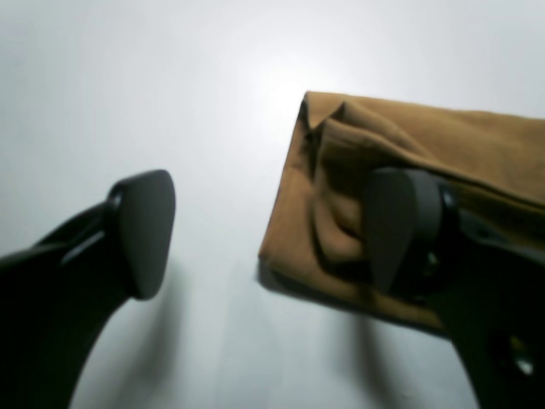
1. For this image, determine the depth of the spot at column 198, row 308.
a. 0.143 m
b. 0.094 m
a
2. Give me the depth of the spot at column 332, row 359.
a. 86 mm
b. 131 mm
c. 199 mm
b
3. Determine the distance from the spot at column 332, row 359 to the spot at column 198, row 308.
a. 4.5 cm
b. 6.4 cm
b
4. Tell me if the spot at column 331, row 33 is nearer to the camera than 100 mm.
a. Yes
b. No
b
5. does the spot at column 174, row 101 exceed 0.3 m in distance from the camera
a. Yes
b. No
b
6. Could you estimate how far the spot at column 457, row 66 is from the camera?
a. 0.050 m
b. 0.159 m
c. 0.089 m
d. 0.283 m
b
